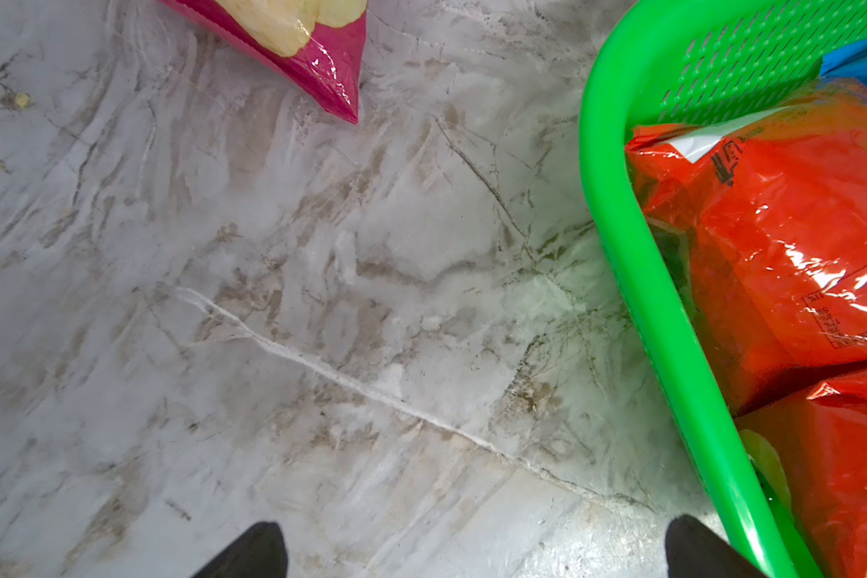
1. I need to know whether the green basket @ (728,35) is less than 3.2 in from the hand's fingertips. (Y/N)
N
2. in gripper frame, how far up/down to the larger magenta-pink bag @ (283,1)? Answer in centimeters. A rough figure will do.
13 cm up
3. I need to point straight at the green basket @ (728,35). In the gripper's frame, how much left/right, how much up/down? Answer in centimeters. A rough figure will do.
11 cm right and 11 cm up
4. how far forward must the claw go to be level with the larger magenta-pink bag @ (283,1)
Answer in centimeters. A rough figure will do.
about 16 cm
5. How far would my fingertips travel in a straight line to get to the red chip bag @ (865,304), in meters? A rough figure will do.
about 0.15 m
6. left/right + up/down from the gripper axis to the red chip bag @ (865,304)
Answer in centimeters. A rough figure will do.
14 cm right and 3 cm up
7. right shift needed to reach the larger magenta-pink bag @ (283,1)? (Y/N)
N
